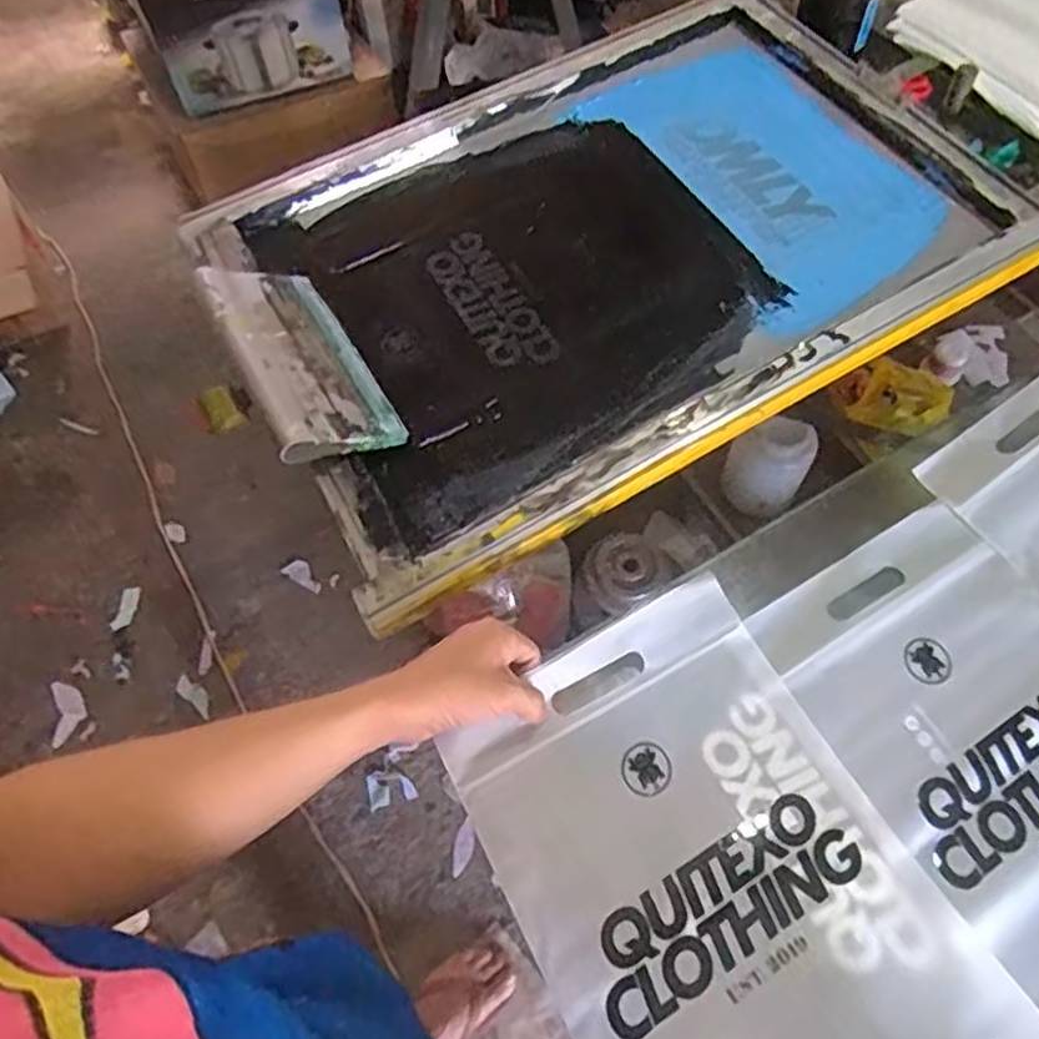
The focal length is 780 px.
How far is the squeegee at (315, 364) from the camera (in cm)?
71.1
